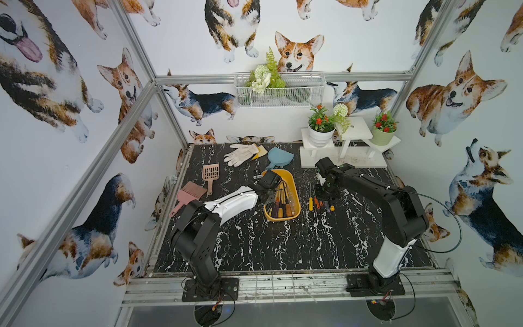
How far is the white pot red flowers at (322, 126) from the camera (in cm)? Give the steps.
Real size: about 19.4 cm
Edge pixels: (322, 105), (322, 147)
Size in pixels = 147 - 105 = 42 px
Focal length: about 200 px
Depth = focal length * real size / size in pixels = 200 * 19.4 / 42 = 92.4 cm
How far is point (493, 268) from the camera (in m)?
0.630
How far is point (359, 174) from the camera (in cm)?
64.5
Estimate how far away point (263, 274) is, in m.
0.797
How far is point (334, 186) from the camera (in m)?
0.754
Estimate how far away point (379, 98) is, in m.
1.067
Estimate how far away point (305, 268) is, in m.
0.803
